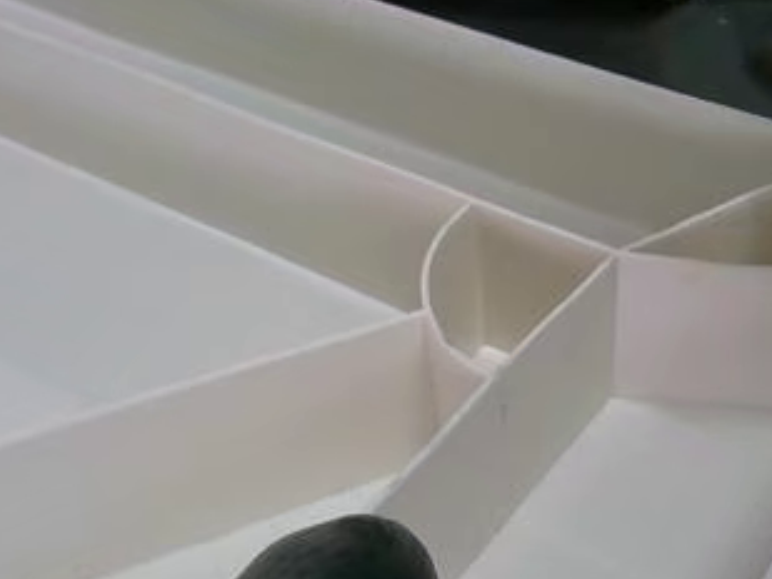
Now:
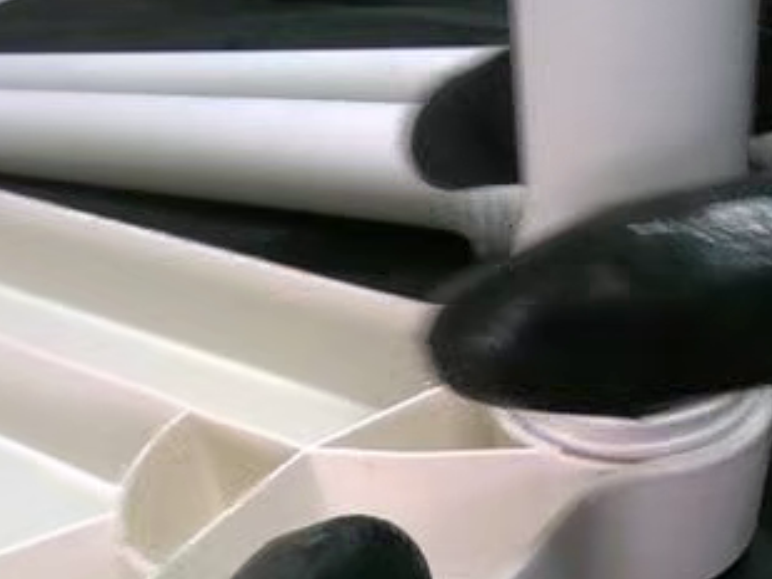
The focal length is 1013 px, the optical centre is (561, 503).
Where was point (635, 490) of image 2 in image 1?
moved
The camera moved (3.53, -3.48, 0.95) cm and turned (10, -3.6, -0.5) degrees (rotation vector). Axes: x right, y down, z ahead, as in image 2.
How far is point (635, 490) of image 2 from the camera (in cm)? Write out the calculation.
In image 1: it moved, so can't triangulate
Estimated depth ~ 17.2 cm
